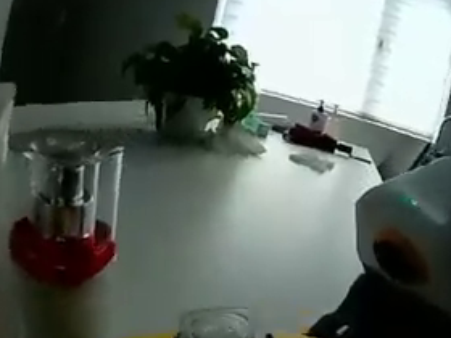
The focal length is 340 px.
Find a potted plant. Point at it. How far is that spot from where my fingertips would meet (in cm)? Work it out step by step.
Where the fingertips would meet: at (221, 309), depth: about 12.4 cm
Potted plant: at (198, 81), depth: about 88.2 cm
Forward = object depth - fingertip depth = 88.2 - 12.4 = 75.8 cm
Right of the fingertips: about -7.6 cm
Down from the fingertips: about -31.1 cm
Straight-line distance = sqrt(forward^2 + right^2 + down^2) = sqrt(75.8^2 + (-7.6)^2 + (-31.1)^2) = 82.3 cm
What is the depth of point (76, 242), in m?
0.118
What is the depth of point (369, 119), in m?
2.207
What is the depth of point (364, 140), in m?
2.237
